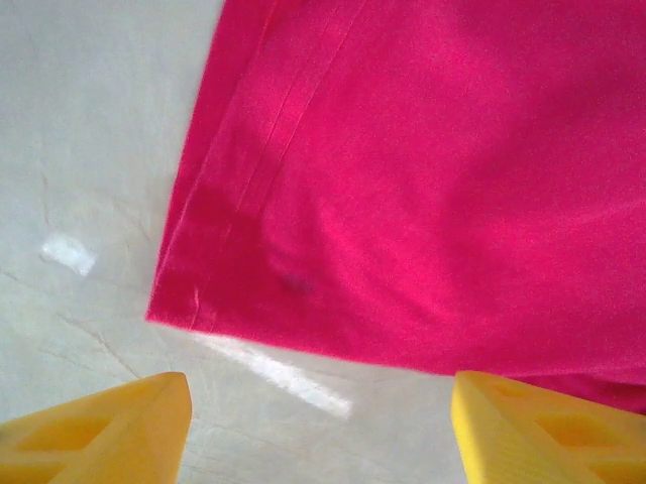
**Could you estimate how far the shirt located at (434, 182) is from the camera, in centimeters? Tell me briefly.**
The shirt located at (434, 182) sits 14.1cm from the camera.

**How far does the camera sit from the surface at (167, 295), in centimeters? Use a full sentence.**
In camera coordinates, the surface at (167, 295) has a depth of 13.7cm.

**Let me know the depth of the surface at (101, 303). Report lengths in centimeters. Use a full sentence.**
Relative to the camera, the surface at (101, 303) sits at a depth of 13.7cm.

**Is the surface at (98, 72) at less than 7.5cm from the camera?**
Nope

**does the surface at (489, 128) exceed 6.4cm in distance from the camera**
Yep

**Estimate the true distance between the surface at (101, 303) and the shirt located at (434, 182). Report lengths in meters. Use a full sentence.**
The segment joining the surface at (101, 303) and the shirt located at (434, 182) has a length of 0.125m.

